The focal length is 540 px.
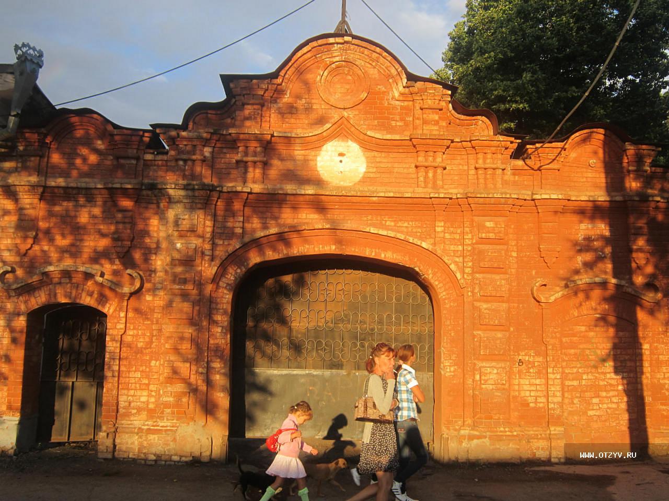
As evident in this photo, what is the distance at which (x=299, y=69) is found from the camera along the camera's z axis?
8750 millimetres

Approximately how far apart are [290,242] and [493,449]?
4338 millimetres

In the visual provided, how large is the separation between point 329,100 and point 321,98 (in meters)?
0.14

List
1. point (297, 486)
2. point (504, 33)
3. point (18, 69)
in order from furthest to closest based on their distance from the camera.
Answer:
1. point (504, 33)
2. point (18, 69)
3. point (297, 486)

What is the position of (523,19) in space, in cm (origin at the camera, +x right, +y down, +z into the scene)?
(436, -534, 1250)

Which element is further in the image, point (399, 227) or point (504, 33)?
point (504, 33)

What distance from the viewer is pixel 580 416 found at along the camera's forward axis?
8.37 meters

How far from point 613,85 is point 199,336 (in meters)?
11.1

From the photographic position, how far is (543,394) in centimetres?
824

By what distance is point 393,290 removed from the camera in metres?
9.19

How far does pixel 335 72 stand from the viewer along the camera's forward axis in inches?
347

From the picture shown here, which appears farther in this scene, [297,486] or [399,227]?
[399,227]

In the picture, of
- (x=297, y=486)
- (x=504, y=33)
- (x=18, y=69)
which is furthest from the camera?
(x=504, y=33)

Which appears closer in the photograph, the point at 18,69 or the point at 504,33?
the point at 18,69

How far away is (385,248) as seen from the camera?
28.1 ft

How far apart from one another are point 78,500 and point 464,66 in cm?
1234

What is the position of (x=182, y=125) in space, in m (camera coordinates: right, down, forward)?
(-2.39, -1.97, 8.55)

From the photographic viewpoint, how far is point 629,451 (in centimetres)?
838

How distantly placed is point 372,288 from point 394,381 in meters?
3.63

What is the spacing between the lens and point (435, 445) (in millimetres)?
8297

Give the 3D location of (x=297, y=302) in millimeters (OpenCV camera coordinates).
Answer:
(-617, 879, 9078)

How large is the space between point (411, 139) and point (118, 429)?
20.4 feet

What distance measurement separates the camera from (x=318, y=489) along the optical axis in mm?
6656
